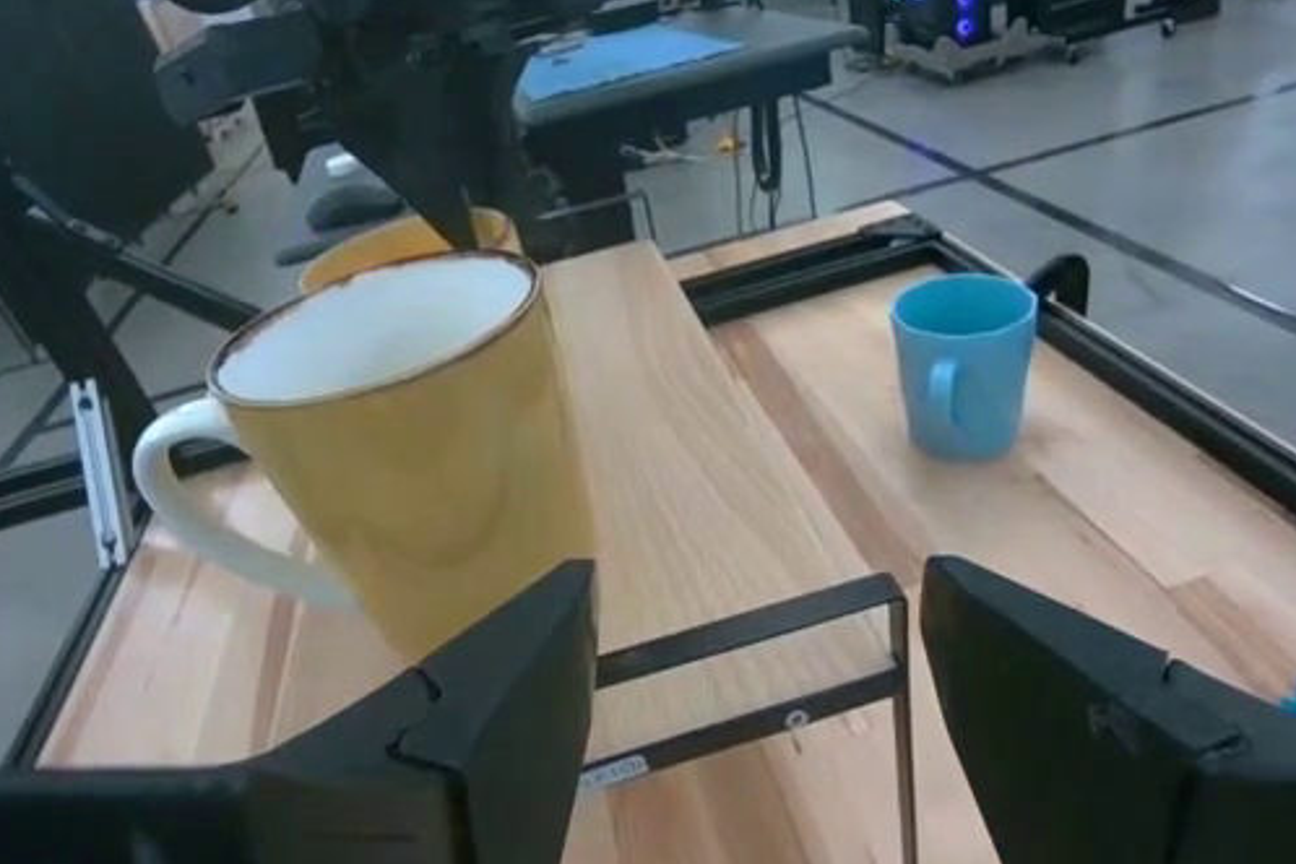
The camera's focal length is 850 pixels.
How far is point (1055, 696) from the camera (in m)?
0.07
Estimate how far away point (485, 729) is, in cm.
6.4
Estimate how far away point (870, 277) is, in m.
0.80
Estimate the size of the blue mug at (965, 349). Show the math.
Real span ≈ 12.3 cm
Endpoints: (965, 274), (965, 459)
Span in pixels = 459 - 274 = 185 px
